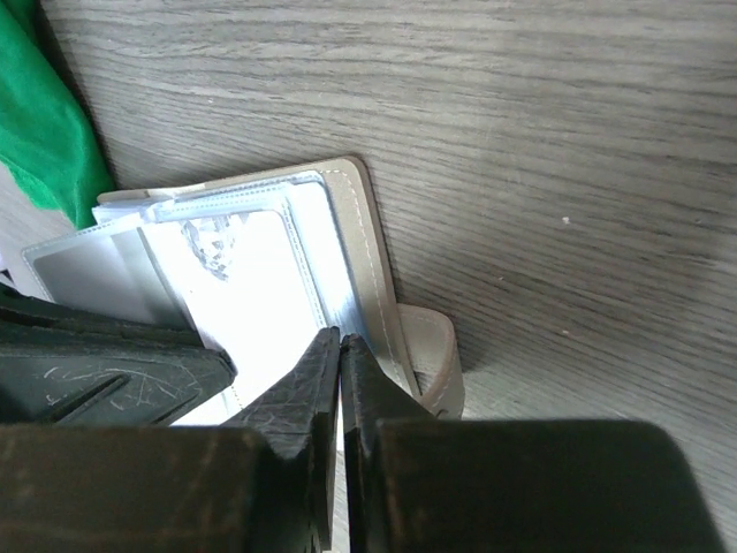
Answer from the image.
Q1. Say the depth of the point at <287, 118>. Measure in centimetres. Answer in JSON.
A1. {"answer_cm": 13.5}

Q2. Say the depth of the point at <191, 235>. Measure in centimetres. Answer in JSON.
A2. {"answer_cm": 16.4}

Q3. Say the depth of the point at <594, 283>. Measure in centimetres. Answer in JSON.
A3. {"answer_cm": 10.0}

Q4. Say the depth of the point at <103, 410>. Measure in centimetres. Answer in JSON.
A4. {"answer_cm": 17.3}

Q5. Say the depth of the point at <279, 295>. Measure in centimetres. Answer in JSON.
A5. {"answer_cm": 15.4}

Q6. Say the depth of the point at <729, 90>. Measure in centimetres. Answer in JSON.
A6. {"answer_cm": 7.4}

